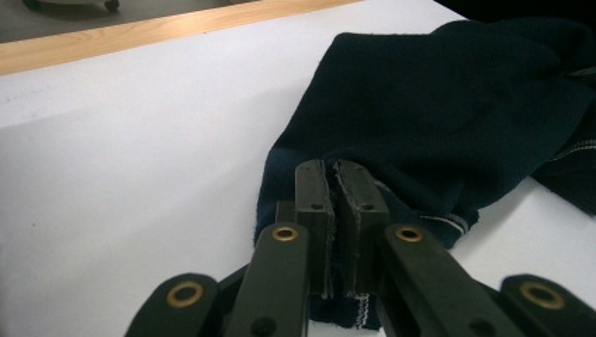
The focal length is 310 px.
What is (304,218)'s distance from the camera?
3.19 inches

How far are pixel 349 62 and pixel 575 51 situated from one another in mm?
178

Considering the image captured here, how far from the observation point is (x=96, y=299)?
0.530 feet

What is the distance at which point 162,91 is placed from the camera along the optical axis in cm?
27.7

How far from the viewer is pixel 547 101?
20.9 cm

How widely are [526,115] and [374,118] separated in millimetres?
105

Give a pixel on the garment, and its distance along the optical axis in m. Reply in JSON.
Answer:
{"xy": [450, 106], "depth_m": 0.197}

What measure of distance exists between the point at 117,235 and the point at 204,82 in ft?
0.545

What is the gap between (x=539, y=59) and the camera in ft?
0.713

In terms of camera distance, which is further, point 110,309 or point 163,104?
point 163,104

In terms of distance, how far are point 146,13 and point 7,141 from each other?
1.659 meters

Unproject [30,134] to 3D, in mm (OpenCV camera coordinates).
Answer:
(-201, -26, 227)

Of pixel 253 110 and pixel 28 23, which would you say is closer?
pixel 253 110

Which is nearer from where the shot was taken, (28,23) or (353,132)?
(353,132)

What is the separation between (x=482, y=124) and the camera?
0.191 meters

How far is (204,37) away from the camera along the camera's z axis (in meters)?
0.346

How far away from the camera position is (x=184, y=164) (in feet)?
0.746

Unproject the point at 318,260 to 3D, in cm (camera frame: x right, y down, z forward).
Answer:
(0.5, 2.5, 8.3)
